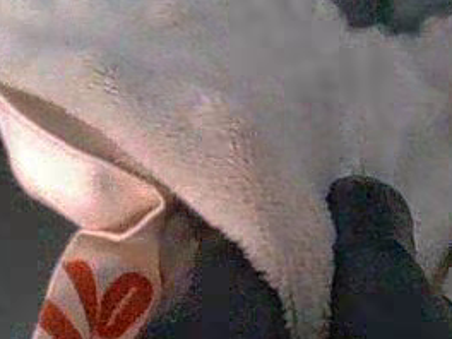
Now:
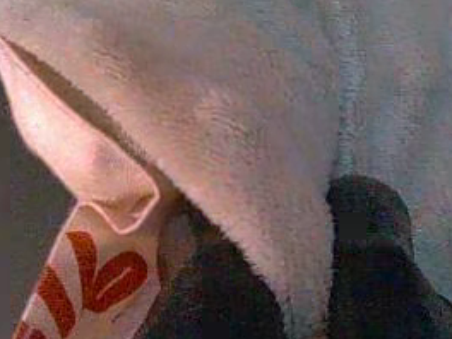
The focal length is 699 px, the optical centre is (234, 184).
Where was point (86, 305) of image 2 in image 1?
moved
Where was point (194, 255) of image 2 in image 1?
on the gripper
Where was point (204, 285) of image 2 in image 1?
on the gripper
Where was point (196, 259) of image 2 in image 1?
on the gripper
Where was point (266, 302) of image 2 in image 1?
on the gripper
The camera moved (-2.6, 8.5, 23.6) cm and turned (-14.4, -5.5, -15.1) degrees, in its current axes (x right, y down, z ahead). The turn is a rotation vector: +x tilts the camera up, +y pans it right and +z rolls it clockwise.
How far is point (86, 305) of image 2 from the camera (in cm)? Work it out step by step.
Match in image 1: it moved, so can't triangulate
Depth ~ 9.6 cm
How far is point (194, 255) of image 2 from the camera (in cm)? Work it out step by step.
Match in image 1: it moves with the camera, so can't triangulate
Depth ~ 7.0 cm
